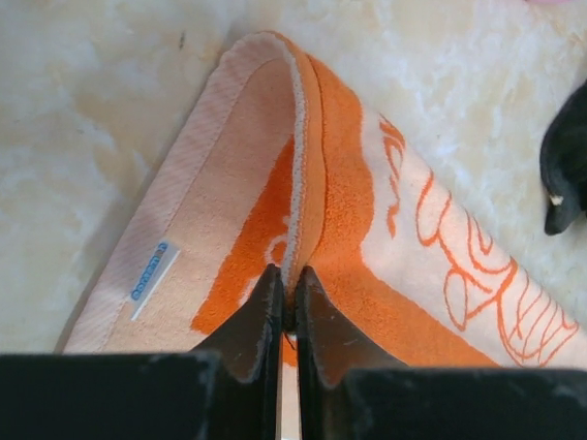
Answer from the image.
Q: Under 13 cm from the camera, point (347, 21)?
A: Nope.
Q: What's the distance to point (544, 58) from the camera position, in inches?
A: 14.8 in.
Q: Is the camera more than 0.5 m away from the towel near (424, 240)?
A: Nope.
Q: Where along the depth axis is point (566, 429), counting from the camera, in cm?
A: 3.0 cm.
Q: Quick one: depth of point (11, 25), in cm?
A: 16.9 cm.
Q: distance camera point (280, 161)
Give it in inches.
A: 9.5 in.
